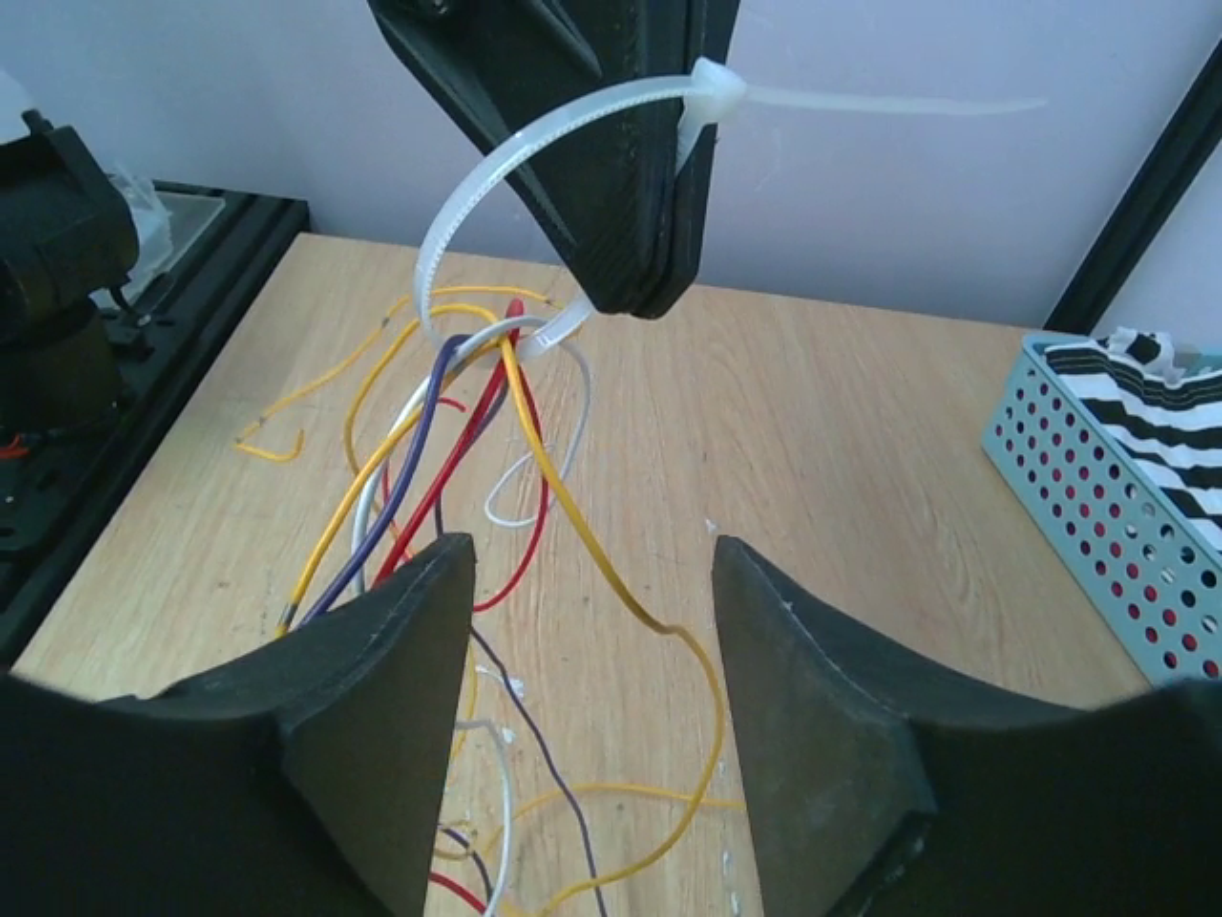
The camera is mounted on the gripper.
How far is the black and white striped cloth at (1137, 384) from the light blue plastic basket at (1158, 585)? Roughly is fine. Around 16 centimeters.
